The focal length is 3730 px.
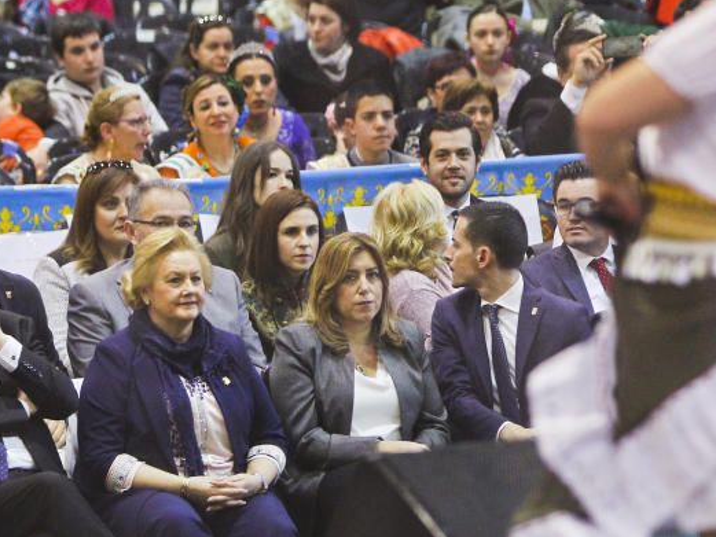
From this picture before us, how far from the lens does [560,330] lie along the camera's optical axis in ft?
35.7

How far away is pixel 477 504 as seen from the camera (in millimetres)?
7284

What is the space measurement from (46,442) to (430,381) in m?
1.14

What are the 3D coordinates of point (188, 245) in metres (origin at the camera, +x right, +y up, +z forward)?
(-0.46, 0.06, 10.19)

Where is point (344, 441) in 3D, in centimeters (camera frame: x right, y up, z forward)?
(-4, -48, 1042)

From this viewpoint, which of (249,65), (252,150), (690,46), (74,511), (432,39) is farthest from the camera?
(432,39)

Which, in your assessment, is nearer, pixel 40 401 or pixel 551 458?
pixel 551 458

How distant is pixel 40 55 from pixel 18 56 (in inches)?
16.1

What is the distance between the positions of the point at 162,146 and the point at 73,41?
4.61 feet

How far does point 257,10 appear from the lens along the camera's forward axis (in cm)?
2087

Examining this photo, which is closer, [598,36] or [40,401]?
[40,401]

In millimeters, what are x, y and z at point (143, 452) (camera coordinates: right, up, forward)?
(-572, -492, 9954)

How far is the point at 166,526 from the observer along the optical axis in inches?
376

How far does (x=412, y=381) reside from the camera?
421 inches

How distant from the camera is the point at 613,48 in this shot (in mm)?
14380

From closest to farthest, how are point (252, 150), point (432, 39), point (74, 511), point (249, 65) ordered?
point (74, 511)
point (252, 150)
point (249, 65)
point (432, 39)

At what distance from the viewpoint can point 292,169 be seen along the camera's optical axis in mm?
12152

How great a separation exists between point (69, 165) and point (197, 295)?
3.98 m

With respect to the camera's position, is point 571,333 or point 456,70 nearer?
point 571,333

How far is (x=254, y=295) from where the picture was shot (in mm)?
11491

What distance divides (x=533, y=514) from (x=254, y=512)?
454 cm

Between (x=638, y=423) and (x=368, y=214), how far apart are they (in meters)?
8.21

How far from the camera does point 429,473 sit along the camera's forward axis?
24.4ft
